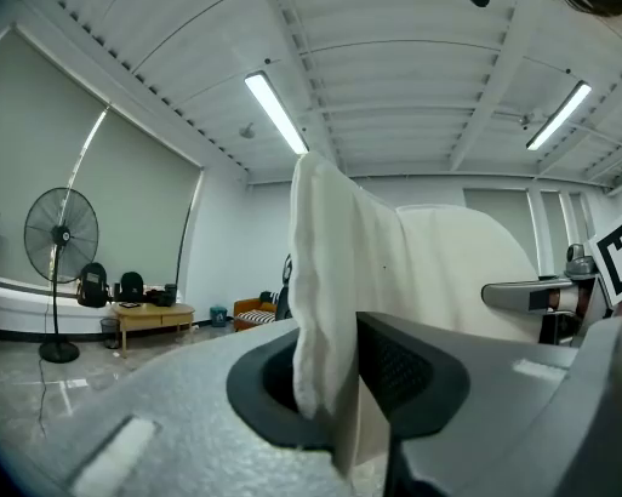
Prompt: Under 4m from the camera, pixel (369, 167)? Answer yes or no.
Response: yes

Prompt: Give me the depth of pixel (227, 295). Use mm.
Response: 3362mm

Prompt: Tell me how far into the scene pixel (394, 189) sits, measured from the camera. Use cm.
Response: 275.3cm

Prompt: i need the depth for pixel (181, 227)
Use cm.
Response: 269.4cm

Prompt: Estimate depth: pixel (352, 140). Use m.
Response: 2.287m

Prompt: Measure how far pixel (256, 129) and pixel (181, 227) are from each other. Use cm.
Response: 192.6cm

